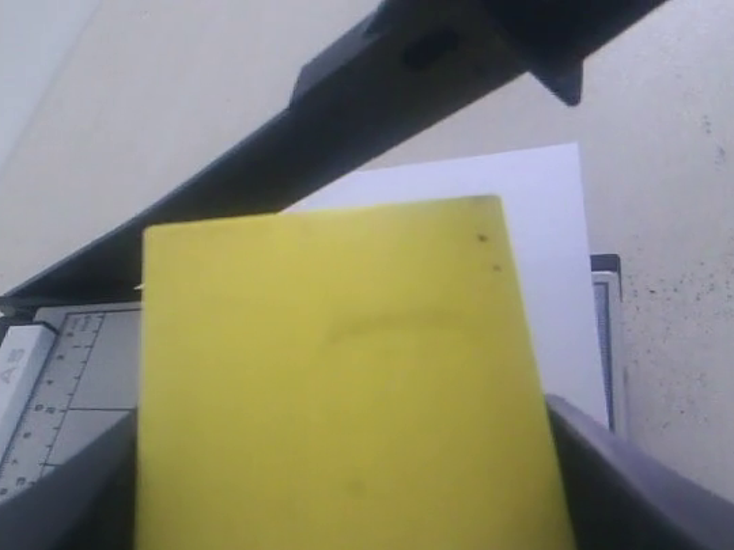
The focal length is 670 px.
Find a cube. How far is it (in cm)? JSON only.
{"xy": [347, 408], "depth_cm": 10.3}
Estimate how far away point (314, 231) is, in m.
0.114
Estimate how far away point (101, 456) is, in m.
0.093
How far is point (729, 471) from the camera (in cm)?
18.6
